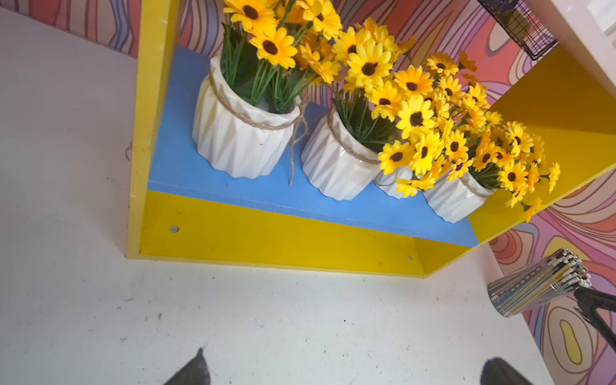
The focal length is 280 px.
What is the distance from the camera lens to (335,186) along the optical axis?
0.33 metres

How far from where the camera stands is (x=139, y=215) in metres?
0.29

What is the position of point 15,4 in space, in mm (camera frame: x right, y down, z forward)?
(-424, -255, 497)

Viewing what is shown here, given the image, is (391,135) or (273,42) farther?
(391,135)

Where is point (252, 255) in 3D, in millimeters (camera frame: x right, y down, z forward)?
(-76, 84, 409)

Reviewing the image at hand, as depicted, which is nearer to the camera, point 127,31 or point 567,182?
point 567,182

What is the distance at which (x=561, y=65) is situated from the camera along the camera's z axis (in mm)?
393

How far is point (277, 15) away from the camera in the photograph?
9.18 inches

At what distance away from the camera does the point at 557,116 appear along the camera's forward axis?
1.269ft

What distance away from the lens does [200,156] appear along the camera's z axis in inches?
11.62

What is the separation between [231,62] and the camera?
0.26 meters

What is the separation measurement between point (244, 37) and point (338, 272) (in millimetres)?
344

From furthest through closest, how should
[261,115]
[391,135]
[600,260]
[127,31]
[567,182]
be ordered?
[600,260] → [127,31] → [567,182] → [391,135] → [261,115]

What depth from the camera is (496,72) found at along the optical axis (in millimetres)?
663

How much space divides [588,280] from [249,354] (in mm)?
652

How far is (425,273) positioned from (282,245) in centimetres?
31.0

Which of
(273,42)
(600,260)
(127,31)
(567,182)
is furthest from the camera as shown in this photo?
(600,260)

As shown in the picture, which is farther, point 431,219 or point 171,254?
point 431,219

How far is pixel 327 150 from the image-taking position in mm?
313

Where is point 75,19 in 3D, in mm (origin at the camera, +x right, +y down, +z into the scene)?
(-358, -250, 514)

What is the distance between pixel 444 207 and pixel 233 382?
0.37m

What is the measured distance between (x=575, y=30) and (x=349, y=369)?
41.5 cm

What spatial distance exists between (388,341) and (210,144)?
0.38 m
